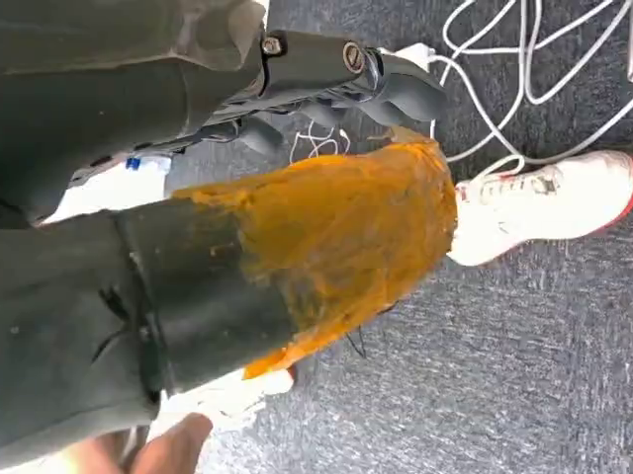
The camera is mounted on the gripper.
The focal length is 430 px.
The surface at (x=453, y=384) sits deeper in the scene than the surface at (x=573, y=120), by 4.2 inches.
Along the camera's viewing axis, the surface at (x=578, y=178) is 15.9 inches out.
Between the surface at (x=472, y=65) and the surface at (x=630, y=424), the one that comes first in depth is the surface at (x=630, y=424).
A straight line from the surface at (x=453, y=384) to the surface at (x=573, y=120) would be 14.2 inches long.
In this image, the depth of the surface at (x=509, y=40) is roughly 20.9 inches.
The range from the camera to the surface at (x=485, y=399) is 21.3 inches.
